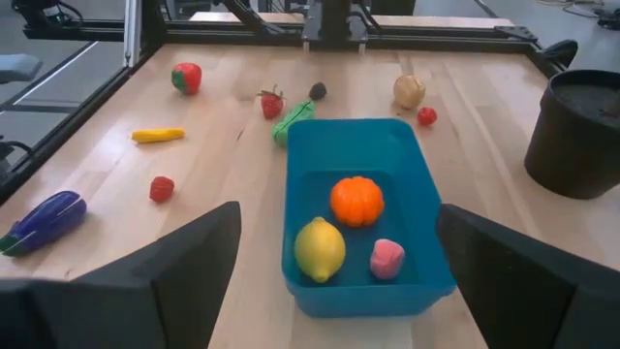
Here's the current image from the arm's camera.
Range to pixel x=280, y=166? No need to be exact.
Answer: 15 inches
Range to pixel x=249, y=270? No need to be exact.
Answer: 11 inches
Range to pixel x=250, y=29? No need to be exact.
Answer: 25 inches
Range to pixel x=142, y=321? No need to be exact.
Answer: 2 inches
